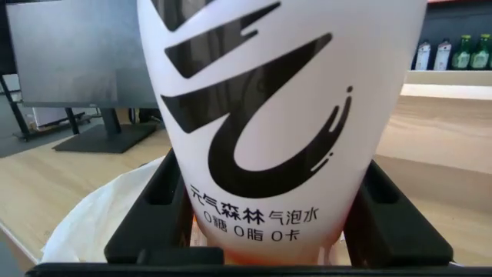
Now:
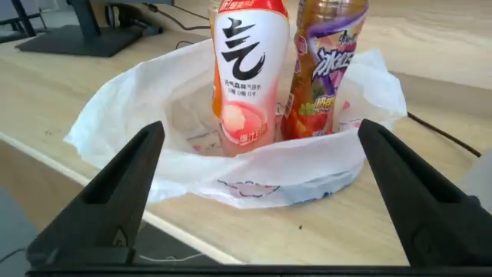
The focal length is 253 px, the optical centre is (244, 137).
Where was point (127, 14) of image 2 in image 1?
[146, 112]
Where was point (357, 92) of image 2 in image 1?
hidden
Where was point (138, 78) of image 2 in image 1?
[110, 190]
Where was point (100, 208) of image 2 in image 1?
on the gripper
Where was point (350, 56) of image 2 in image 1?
hidden
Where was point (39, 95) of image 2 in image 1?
[54, 192]
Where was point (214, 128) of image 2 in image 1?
hidden
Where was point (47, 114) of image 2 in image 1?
[53, 212]
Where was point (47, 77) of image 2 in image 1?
[67, 174]
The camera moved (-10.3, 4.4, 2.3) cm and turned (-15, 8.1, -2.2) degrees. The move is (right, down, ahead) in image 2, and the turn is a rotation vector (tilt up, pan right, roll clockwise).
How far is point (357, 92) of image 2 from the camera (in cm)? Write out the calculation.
Same point in image 1: hidden, so can't triangulate
Estimated depth ≈ 32.9 cm
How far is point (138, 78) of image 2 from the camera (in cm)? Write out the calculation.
Same point in image 1: (110, 190)
Lens distortion: small
With the camera's turn undone = (110, 190) rotated by (15, -8.1, 2.2) degrees = (62, 118)
Parallax in x = 62 − 138 = -76 px
Pixels from centre = 62 − 244 = -182 px
Depth = (focal length × move right − pixels from centre × move ahead) / parallax = (253 × (-10.3) − (-182) × 2.3) / (-76) = (-2605.9 − (-418.6)) / (-76) = -2187.3 / (-76) = 28.8 cm
